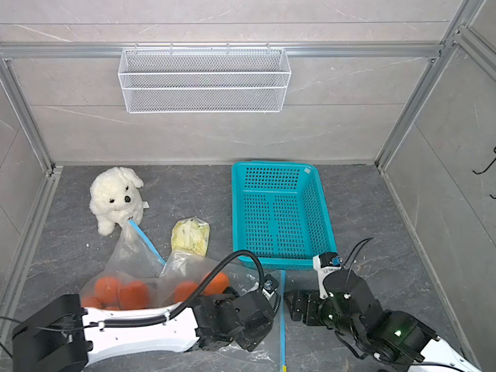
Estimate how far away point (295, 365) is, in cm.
81.5
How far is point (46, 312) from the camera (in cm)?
46.6
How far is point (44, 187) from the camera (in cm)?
123.4
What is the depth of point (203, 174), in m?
1.208
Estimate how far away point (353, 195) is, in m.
1.147
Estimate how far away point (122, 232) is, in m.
0.989
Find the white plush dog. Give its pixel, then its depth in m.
(116, 198), 0.916 m
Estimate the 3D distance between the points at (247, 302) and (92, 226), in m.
0.625
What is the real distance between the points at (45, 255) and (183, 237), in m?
0.403
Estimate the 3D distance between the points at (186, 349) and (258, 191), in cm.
68.4
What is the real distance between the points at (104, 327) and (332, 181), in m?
0.956
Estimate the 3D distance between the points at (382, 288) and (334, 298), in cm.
42.3
